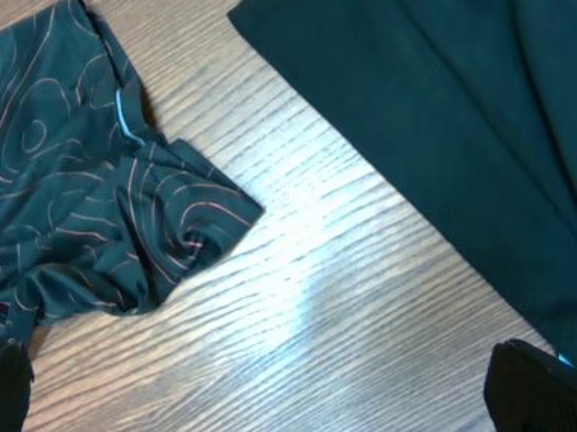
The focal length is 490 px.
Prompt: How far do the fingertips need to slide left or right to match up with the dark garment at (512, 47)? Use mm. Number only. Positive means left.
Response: -149

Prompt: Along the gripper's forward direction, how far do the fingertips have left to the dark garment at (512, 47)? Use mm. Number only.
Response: 226

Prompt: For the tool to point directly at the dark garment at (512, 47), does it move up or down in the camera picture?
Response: up

